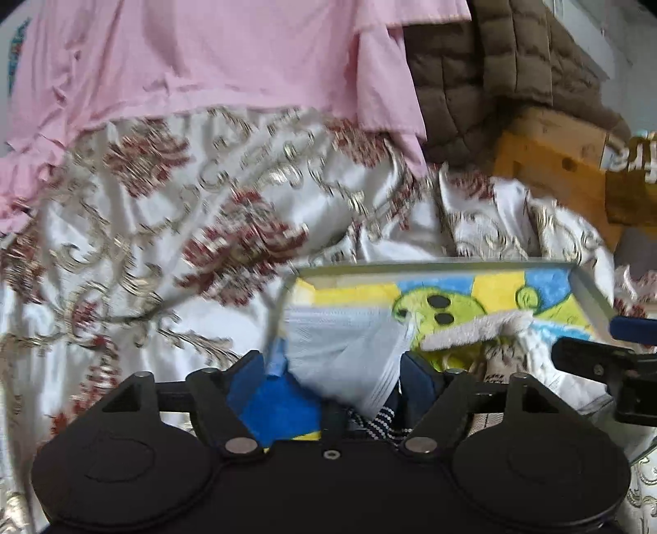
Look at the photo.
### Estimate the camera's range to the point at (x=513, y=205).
0.400 meters

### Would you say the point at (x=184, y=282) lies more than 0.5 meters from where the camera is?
No

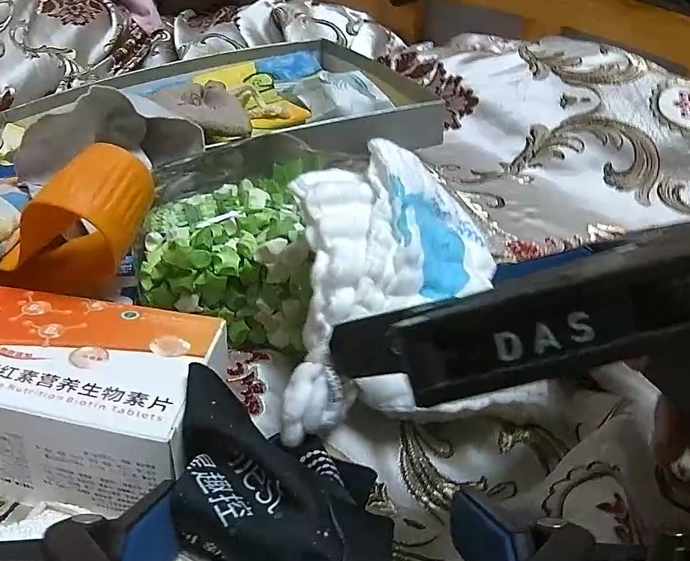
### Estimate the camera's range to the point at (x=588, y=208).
0.375 meters

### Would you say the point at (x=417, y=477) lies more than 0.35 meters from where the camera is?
No

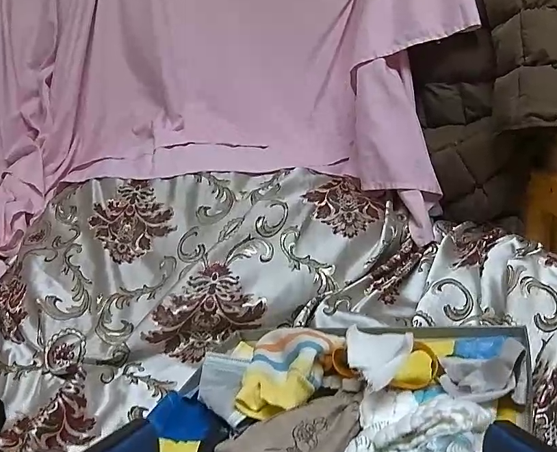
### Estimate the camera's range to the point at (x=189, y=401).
0.508 meters

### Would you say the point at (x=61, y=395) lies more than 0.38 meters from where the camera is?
Yes

